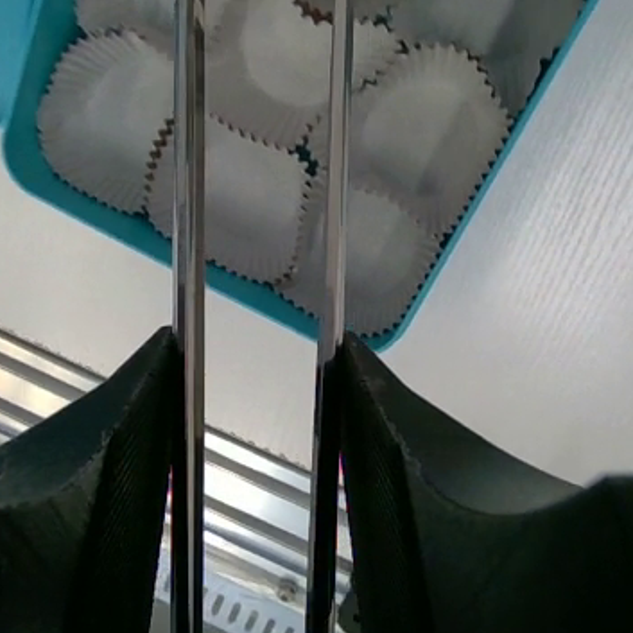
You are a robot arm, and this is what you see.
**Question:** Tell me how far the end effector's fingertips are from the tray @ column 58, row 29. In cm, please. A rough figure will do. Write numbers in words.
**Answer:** Twenty centimetres

